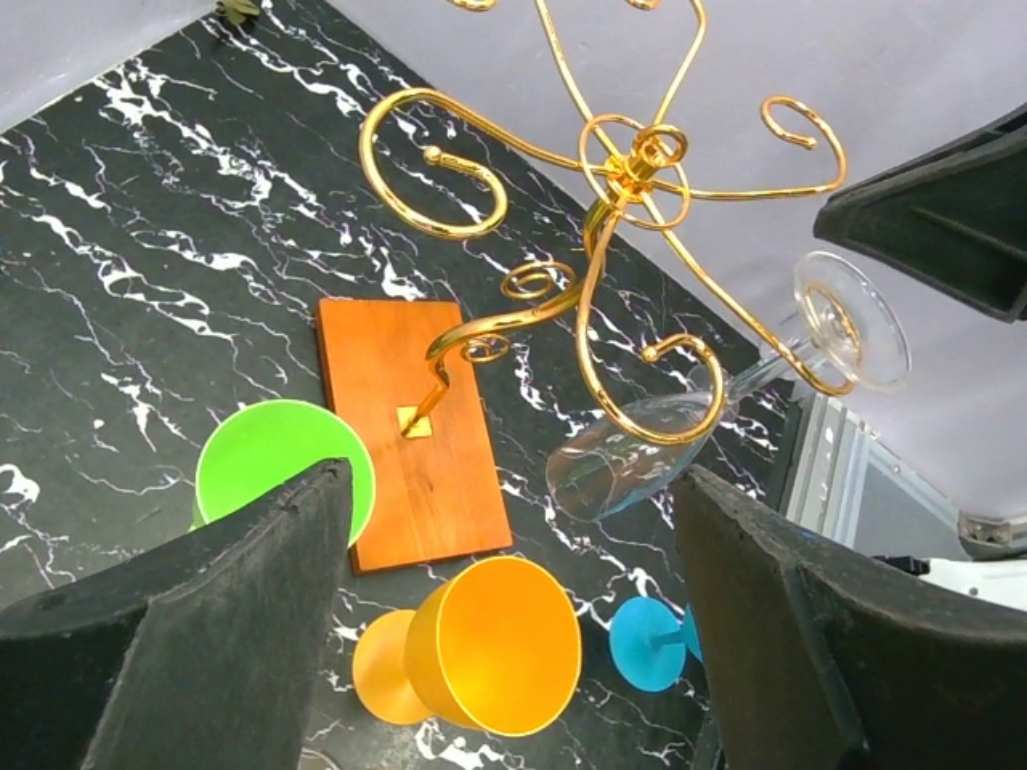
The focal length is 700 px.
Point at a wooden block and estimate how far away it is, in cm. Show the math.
Pixel: (440, 520)
Endpoints: (394, 301), (433, 559)
Apparent size = √((433 − 394)² + (559 − 301)²) = 261 px
Actual size ≈ 21.0 cm
Depth = focal length × actual size / apparent size = 700 × 21.0 / 261 = 56.3 cm
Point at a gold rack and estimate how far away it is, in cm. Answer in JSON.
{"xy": [620, 177], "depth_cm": 29.4}
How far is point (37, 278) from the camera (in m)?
0.47
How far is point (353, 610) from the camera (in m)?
0.48
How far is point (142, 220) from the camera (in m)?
0.52
